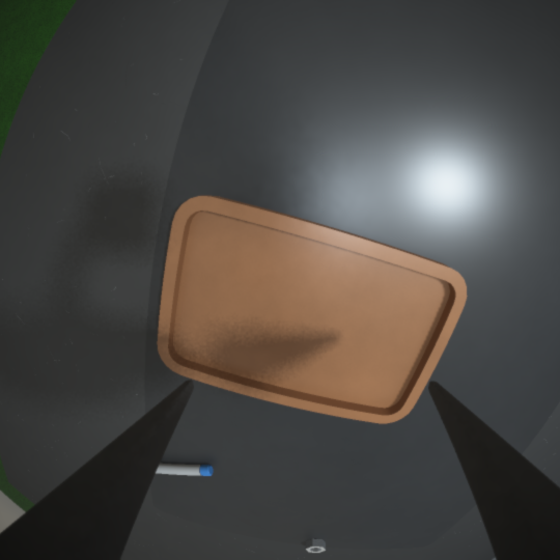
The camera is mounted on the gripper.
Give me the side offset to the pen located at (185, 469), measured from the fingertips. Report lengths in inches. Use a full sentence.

The arm's lateral step to align the jaws with the pen located at (185, 469) is 3.9 in left.

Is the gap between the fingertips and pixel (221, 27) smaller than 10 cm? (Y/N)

N

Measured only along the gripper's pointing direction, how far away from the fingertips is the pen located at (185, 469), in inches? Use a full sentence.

Along where the gripper points, the separation between its tips and the pen located at (185, 469) is 2.1 in.

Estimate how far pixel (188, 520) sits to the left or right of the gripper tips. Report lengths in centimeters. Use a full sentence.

Lining my fingers up with pixel (188, 520) takes a sideways move of 13.0 cm left.

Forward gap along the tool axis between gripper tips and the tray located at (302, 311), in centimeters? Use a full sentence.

The gripper's remaining advance to be level with the tray located at (302, 311) is 5.9 cm.

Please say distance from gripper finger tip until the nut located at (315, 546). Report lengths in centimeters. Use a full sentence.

Measured at the fingertips, my distance to the nut located at (315, 546) is 27.1 cm.

